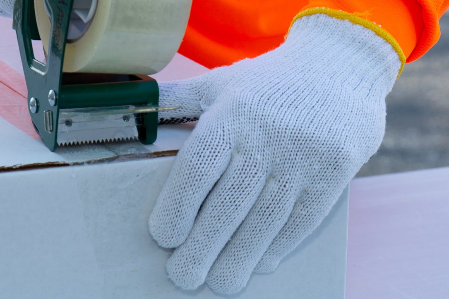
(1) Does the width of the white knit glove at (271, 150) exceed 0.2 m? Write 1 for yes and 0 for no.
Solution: 0
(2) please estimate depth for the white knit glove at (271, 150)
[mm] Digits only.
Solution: 691
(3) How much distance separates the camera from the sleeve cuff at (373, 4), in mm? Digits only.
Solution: 761
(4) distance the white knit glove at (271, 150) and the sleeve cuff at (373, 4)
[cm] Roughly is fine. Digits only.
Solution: 13
